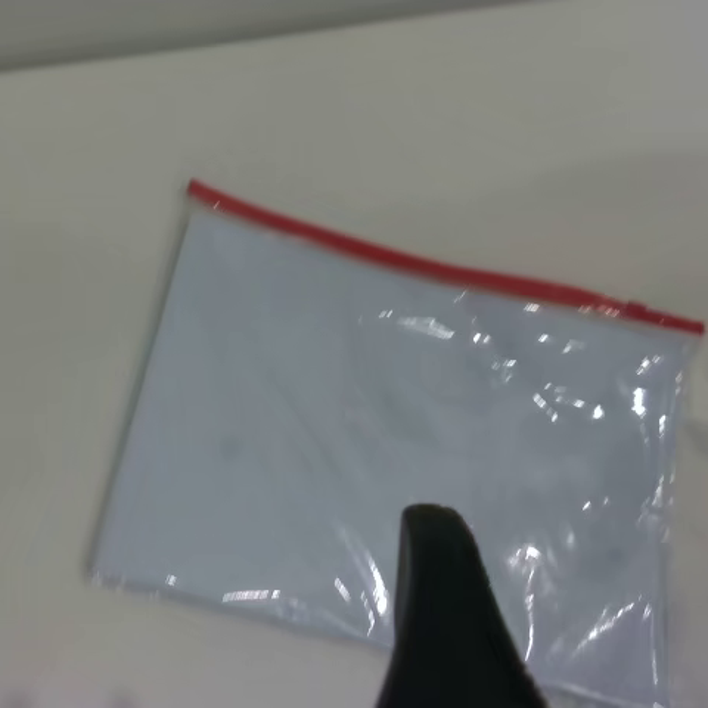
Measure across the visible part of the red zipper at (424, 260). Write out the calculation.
Physical size ~ 27.8 cm
Edges: (190, 195), (669, 328)
Size in pixels = sqrt((669 - 190)**2 + (328 - 195)**2) = 497 px
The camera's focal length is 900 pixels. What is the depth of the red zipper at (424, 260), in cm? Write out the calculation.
Depth = focal length * physical size / size in pixels = 900 * 27.8 / 497 = 50.3 cm
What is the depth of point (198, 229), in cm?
50.0
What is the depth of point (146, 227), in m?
0.504
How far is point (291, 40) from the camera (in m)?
0.561
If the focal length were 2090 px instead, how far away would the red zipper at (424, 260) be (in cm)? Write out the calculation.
Depth = focal length * physical size / size in pixels = 2090 * 27.8 / 497 = 116.9 cm
